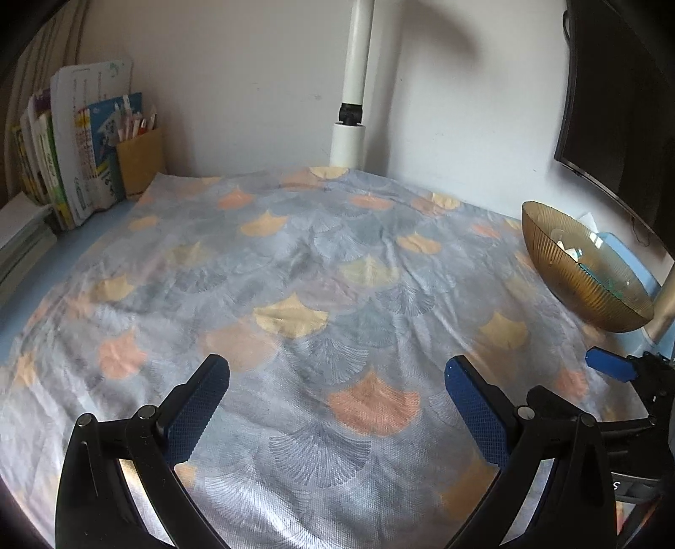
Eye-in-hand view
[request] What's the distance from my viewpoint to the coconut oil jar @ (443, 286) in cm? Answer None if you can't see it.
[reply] None
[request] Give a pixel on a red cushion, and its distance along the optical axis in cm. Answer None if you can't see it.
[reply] None
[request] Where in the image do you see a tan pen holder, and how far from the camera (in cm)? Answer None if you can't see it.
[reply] (139, 161), 32 centimeters
